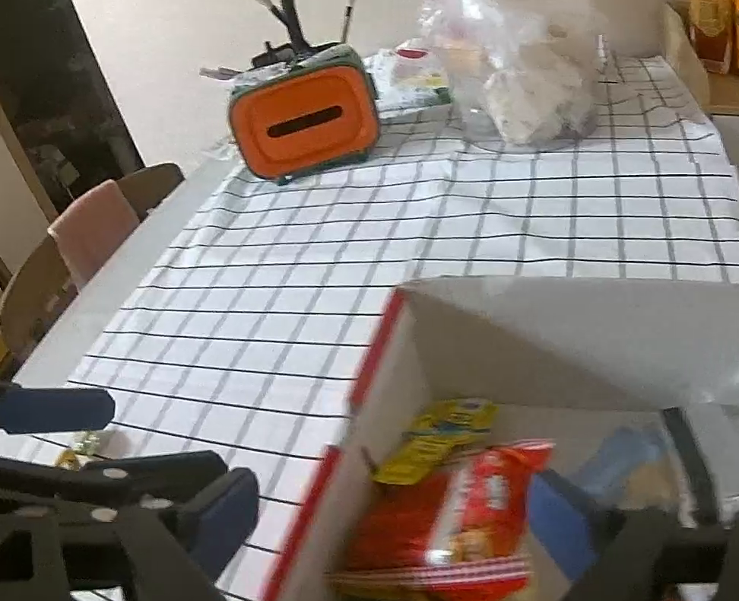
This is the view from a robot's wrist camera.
Q1. Camera-to-snacks at (452, 513) range?
A1. 25.3 centimeters

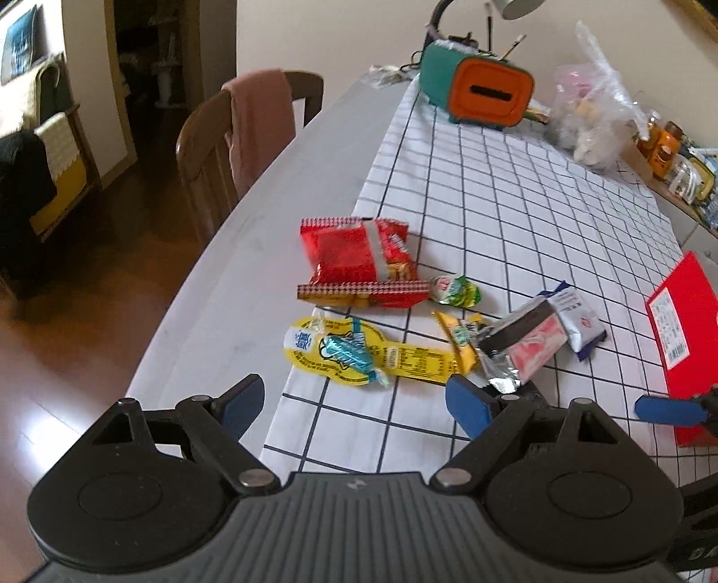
Q2. Camera-to-red crinkled bag at (354, 259) range?
A2. 25.8 centimeters

